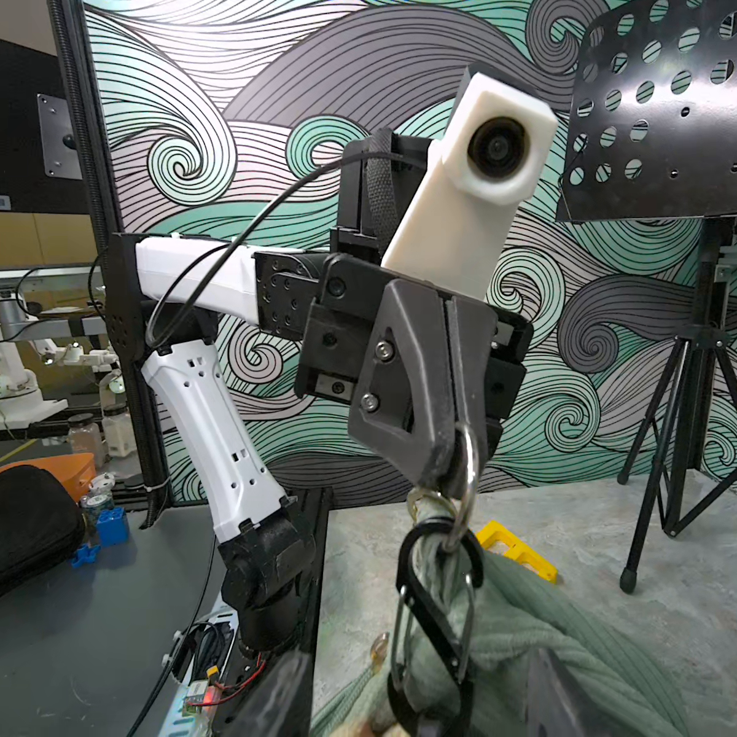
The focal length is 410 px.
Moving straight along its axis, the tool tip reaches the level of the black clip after 0.7cm.
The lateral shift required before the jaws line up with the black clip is 1.1cm right.
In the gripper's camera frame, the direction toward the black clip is down.
